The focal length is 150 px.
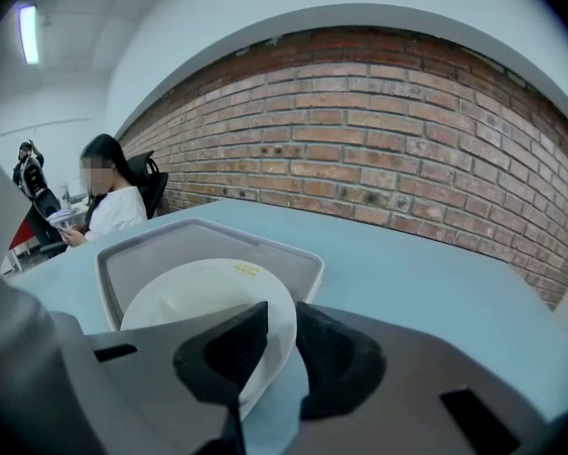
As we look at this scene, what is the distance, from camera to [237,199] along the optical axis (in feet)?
2.227

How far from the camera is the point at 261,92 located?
18.81 inches

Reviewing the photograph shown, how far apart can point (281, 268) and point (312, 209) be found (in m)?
0.376

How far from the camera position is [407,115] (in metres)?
0.316

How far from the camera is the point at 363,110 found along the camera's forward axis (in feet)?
1.211

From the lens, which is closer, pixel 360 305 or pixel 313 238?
pixel 360 305

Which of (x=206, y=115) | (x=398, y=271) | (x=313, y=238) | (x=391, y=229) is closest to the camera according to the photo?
(x=398, y=271)

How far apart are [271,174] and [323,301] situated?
0.503 metres

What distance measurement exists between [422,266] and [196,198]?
1.010 m

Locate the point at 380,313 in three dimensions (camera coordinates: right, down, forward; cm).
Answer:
(12.0, 10.7, 15.7)

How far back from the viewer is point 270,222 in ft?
1.401

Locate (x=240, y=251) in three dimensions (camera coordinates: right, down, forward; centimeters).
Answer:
(-7.1, 3.9, 23.8)

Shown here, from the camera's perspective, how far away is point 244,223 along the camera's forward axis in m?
0.403

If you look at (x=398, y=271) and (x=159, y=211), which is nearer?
(x=398, y=271)

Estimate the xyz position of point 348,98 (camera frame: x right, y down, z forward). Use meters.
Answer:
(0.203, -0.404, 0.372)

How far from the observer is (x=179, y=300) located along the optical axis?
132 millimetres

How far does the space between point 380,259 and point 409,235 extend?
0.245 metres

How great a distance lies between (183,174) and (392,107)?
1.057 metres

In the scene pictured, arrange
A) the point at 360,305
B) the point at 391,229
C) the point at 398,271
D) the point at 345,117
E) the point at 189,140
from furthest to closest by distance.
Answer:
the point at 189,140 > the point at 391,229 > the point at 345,117 > the point at 398,271 > the point at 360,305

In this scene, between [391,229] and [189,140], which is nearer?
[391,229]

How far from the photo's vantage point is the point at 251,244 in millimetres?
260

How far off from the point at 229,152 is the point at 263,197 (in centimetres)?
26.6

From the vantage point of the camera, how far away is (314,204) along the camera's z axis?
0.531m
